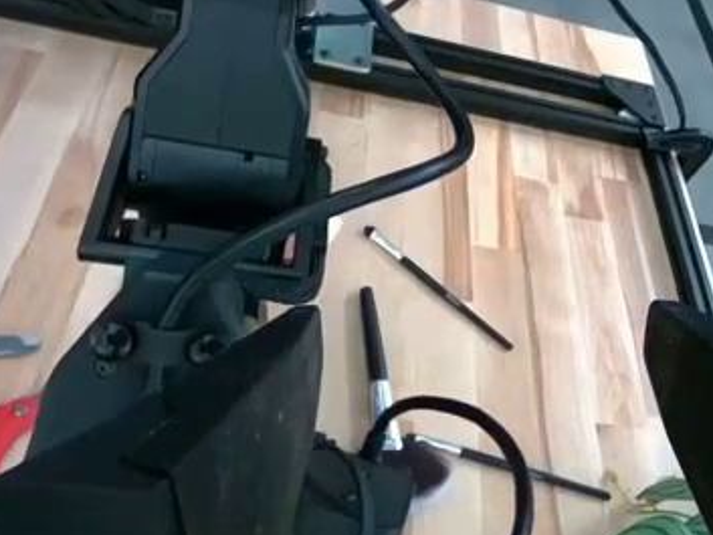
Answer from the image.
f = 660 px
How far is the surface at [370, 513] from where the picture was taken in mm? 260
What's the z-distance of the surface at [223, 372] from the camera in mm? 84
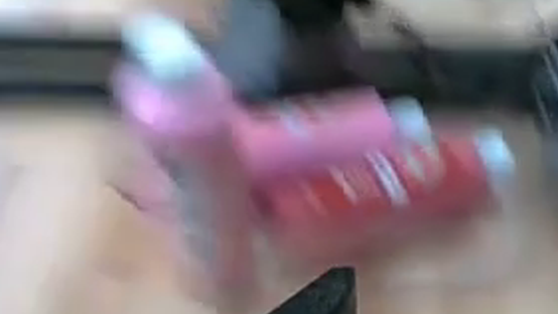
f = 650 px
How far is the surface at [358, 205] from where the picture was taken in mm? 378
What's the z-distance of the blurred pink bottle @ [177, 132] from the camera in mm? 299
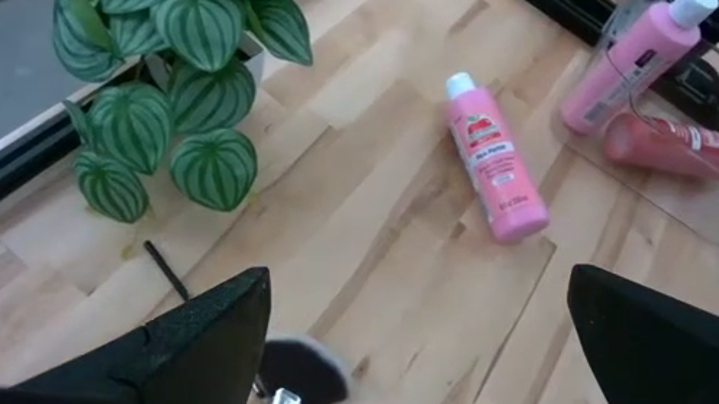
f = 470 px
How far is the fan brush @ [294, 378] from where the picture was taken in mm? 319
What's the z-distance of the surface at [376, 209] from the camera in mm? 401
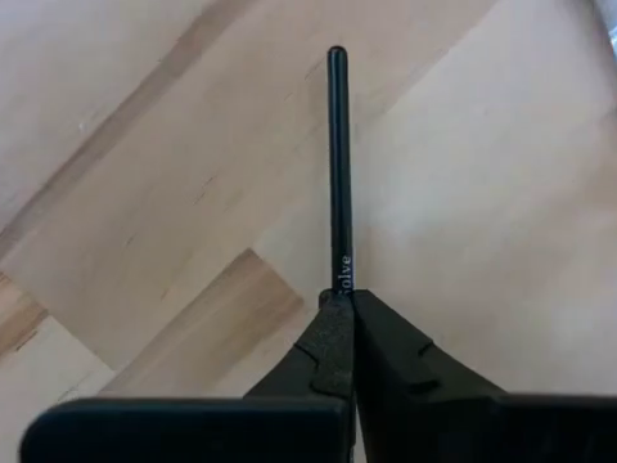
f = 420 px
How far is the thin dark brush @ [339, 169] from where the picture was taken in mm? 105
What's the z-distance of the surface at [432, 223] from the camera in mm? 113
